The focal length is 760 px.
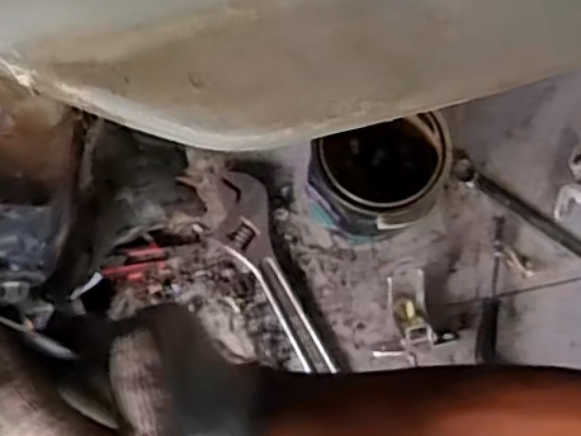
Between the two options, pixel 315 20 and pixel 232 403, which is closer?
pixel 315 20

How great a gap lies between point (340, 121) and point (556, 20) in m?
0.043

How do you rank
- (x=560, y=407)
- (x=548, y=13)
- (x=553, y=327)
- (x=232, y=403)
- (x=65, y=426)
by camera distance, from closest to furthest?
(x=548, y=13) → (x=65, y=426) → (x=560, y=407) → (x=232, y=403) → (x=553, y=327)

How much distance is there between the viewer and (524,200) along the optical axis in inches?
39.28

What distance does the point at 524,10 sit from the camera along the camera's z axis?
0.455ft

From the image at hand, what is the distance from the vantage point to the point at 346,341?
3.111 feet

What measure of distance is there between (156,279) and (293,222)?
0.611 feet

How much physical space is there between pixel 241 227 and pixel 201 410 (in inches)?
20.18

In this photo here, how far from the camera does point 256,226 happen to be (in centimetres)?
94.5

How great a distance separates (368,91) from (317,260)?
0.830 metres

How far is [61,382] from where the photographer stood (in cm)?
41.5

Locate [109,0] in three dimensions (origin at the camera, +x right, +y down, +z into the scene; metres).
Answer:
(-0.035, -0.042, 0.144)

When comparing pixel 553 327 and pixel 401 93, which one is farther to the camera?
pixel 553 327

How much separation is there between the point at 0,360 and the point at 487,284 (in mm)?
729

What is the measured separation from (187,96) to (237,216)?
80.3 centimetres

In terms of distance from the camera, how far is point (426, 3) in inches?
5.62

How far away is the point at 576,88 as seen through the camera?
1020 mm

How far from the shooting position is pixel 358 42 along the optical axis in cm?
14.4

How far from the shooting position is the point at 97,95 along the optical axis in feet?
0.508

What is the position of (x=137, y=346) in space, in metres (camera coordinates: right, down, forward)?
(-0.072, 0.061, 0.362)

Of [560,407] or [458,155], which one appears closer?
[560,407]

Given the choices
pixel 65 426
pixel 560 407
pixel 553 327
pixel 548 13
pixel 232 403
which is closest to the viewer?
pixel 548 13

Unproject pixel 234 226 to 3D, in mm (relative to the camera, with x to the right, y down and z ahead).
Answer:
(-71, 10, 952)
